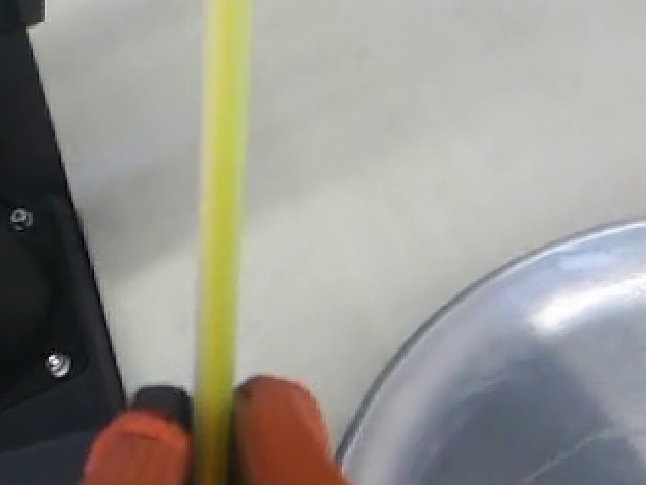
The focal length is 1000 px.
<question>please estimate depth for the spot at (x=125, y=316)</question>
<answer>0.415 m</answer>
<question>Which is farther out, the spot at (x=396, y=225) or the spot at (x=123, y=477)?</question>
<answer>the spot at (x=396, y=225)</answer>
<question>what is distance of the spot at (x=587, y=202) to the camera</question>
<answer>0.384 m</answer>
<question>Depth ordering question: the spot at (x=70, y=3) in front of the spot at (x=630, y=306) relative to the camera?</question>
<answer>no</answer>
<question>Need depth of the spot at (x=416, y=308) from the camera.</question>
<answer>0.382 m</answer>
